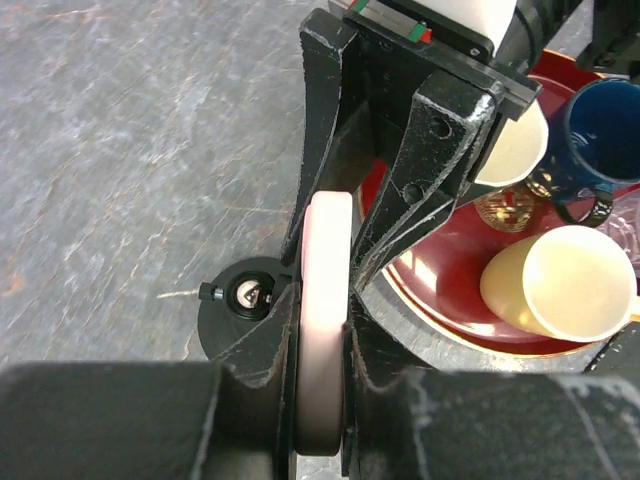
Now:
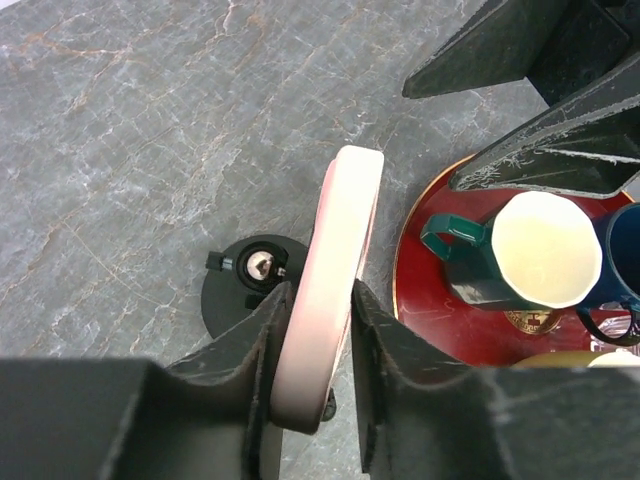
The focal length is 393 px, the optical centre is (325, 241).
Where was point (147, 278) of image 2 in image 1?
[138, 213]
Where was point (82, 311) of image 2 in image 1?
[87, 246]
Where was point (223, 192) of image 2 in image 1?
[198, 128]
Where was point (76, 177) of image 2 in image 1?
[67, 131]
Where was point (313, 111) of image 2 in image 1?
[276, 41]
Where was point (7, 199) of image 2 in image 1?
[13, 157]
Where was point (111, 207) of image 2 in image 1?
[100, 154]
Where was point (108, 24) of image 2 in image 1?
out of view
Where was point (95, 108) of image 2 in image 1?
[75, 66]
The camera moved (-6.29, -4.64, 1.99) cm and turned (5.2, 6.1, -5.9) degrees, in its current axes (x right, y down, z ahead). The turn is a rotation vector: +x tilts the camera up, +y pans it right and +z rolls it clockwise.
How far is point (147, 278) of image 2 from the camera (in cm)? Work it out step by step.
Same point in image 1: (138, 213)
Lens distortion: small
Corrected for the turn = (138, 213) rotated by (-5.2, -6.1, 5.9) degrees = (87, 226)
Parallax in x = 87 - 147 = -60 px
Pixels from centre = 87 - 325 = -238 px
Depth = (focal length × move right - pixels from centre × move ahead) / parallax = (393 × (-6.29) - (-238) × 1.99) / (-60) = (-2471.97 - (-473.62)) / (-60) = -1998.35 / (-60) = 33.3 cm
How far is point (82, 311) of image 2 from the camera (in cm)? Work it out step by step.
Same point in image 1: (87, 246)
Lens distortion: small
Corrected for the turn = (87, 246) rotated by (-5.2, -6.1, 5.9) degrees = (24, 255)
Parallax in x = 24 - 82 = -58 px
Pixels from centre = 24 - 325 = -301 px
Depth = (focal length × move right - pixels from centre × move ahead) / parallax = (393 × (-6.29) - (-301) × 1.99) / (-58) = (-2471.97 - (-598.99)) / (-58) = -1872.98 / (-58) = 32.3 cm
